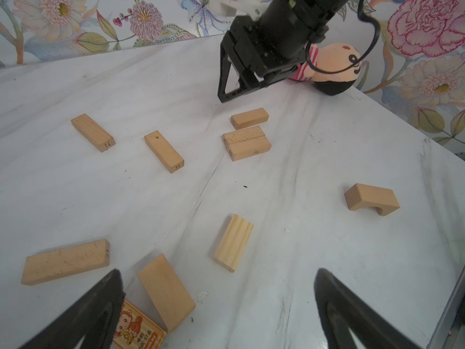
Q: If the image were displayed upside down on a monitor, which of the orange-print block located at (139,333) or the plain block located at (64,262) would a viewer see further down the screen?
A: the plain block
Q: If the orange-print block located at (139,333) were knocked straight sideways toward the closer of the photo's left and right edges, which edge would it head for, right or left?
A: left
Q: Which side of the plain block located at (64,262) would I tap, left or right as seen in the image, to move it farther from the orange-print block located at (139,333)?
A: right
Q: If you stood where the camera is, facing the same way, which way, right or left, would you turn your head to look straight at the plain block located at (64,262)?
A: left
